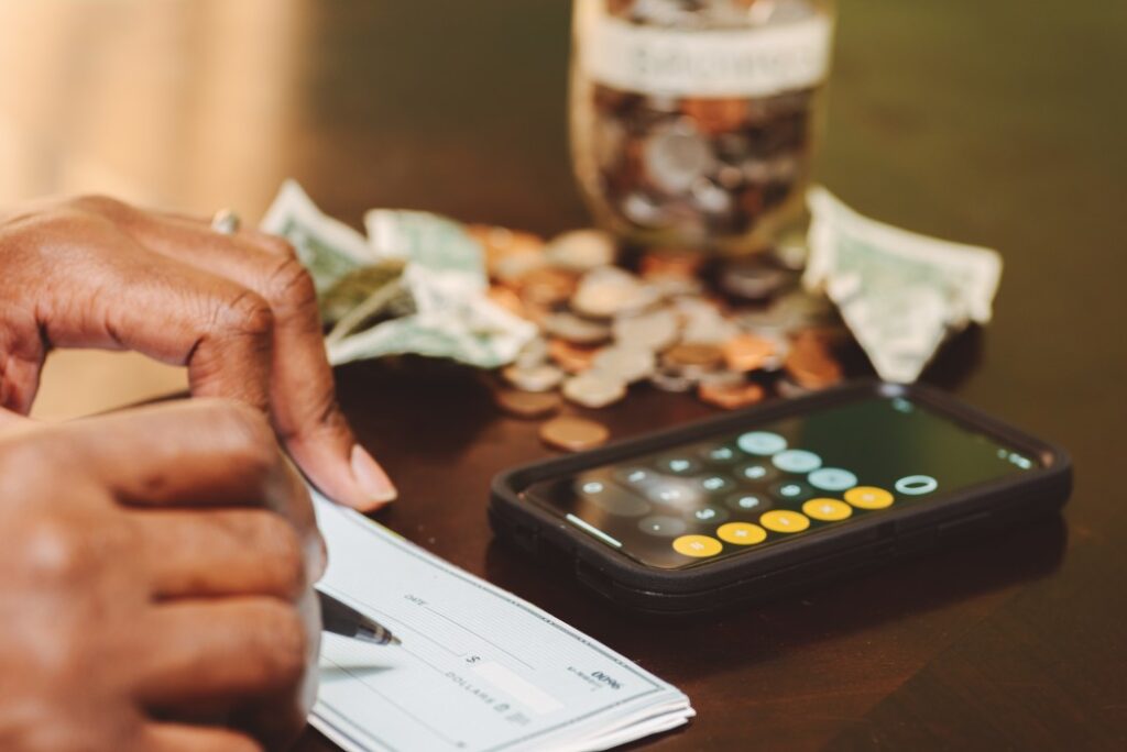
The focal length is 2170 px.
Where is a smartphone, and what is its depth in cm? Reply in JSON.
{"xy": [778, 495], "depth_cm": 53.8}
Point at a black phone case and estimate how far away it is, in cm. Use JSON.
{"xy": [796, 552], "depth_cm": 50.6}
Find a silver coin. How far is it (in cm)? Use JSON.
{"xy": [611, 292], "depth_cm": 68.3}
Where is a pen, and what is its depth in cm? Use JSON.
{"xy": [352, 622], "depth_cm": 47.2}
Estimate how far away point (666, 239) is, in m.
0.72
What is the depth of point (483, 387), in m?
0.62
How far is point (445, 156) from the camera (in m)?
0.85
